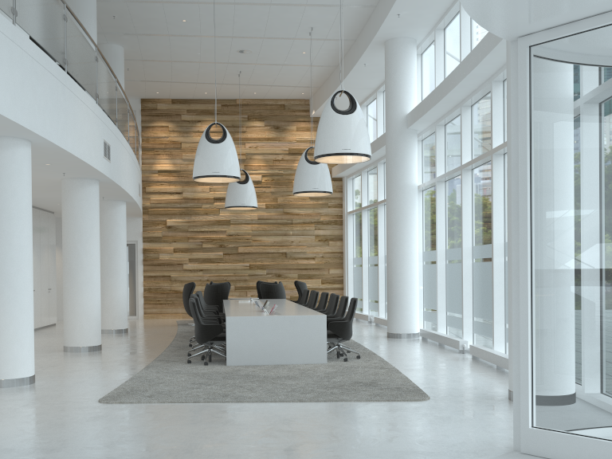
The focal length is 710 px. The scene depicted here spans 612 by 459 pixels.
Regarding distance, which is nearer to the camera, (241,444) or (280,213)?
(241,444)

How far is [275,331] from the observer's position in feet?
34.1

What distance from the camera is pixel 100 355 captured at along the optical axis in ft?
39.1

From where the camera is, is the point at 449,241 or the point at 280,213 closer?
the point at 449,241

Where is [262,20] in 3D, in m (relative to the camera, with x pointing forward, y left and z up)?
(15.24, 0.92, 4.39)

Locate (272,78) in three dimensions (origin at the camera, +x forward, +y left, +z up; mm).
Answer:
(19709, 915, 4122)

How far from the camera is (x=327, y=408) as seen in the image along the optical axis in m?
7.07

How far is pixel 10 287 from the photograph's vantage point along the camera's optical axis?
28.3 feet

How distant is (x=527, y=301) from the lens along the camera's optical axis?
208 inches

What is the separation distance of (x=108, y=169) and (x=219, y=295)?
5.57 meters

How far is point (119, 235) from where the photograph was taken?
53.6ft

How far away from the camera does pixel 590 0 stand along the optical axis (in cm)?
474

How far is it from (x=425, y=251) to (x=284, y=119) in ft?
27.5

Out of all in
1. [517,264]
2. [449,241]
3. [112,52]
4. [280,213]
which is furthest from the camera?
[280,213]

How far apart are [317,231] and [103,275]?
7676mm

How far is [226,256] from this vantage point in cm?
2163

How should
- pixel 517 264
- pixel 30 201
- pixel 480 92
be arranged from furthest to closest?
1. pixel 480 92
2. pixel 30 201
3. pixel 517 264

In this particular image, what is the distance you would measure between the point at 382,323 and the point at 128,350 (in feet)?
22.8

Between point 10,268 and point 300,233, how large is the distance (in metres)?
13.7

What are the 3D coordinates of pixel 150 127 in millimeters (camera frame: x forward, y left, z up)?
(21661, 4745, 3103)

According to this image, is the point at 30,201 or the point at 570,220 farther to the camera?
the point at 30,201

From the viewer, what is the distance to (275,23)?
15439 millimetres

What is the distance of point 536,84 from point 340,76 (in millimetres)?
13276
